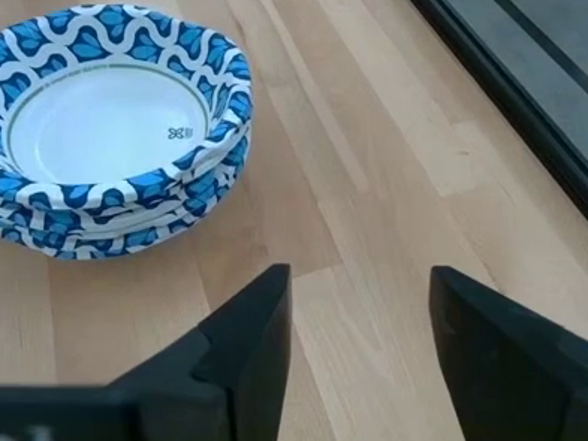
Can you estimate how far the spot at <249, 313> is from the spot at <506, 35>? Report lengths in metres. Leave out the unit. 2.204
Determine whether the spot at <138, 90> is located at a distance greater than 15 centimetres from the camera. yes
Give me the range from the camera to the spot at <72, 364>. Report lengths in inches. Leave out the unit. 10.8
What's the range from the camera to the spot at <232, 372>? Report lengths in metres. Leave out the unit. 0.064
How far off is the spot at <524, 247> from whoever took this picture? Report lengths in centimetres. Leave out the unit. 32.5
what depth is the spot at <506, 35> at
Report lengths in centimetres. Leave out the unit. 194.6
